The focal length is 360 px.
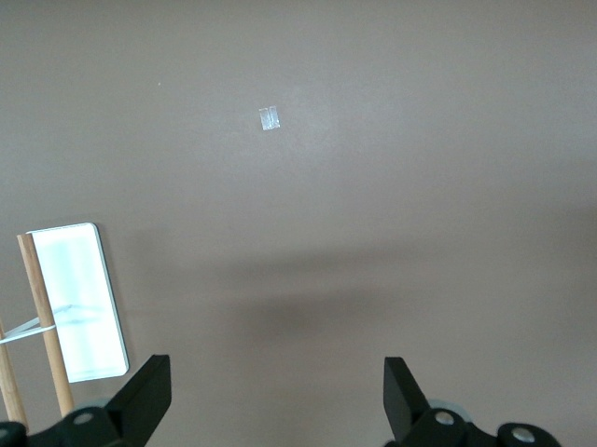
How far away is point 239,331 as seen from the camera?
1.829 feet

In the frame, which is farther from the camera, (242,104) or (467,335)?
(467,335)

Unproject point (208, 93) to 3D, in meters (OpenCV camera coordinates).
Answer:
(-0.132, -0.190, 0.511)

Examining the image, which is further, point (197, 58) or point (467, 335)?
point (467, 335)

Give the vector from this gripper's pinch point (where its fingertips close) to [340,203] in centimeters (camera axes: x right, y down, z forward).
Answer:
(6.8, -9.7, 36.5)

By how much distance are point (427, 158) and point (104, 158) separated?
0.471 m

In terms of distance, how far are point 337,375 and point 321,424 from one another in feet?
0.287

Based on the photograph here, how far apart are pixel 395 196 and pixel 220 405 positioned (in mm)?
426

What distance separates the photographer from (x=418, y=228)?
1.747 feet

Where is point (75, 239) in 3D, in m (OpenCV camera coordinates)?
(-0.338, 0.018, 0.536)

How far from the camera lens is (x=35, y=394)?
57.4 cm

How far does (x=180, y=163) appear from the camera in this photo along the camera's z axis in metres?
0.525

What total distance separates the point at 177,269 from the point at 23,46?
0.381 meters

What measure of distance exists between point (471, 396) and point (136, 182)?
2.005 ft

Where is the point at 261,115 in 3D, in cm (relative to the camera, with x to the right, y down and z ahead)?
(-5.7, -15.9, 51.4)

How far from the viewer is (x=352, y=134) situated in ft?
1.692

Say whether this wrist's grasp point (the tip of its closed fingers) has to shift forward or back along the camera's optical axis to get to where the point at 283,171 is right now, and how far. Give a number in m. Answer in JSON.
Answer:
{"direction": "forward", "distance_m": 0.360}

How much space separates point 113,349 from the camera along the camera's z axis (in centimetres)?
55.6

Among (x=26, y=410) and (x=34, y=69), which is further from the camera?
(x=26, y=410)

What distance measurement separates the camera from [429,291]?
0.545m

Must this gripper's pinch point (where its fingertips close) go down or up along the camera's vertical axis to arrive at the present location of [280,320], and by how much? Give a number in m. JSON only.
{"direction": "down", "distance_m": 0.081}

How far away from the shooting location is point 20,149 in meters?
0.526

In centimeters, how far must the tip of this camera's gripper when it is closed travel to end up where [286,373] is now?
43.5

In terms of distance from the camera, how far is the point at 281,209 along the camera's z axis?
20.93 inches

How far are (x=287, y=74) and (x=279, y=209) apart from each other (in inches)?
7.52
